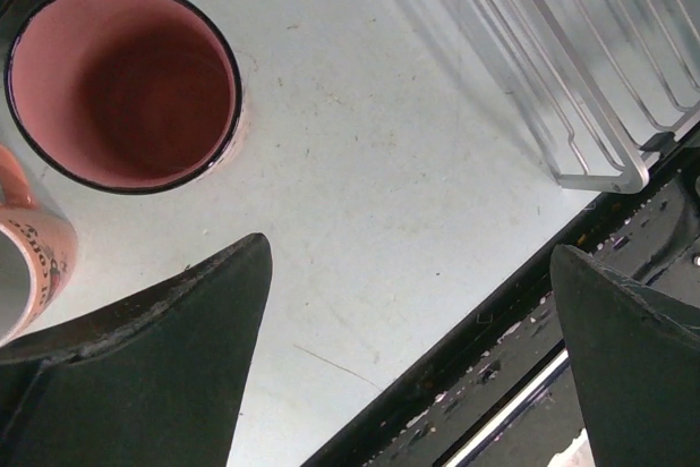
**Which half of the frame is the better place to drop a tool that must not touch the pink cup located at 122,78, left or right?**
right

**Pushing the pink cup located at 122,78 from its left side in the image, would it travel toward the middle or the edge of the photo?**
the middle

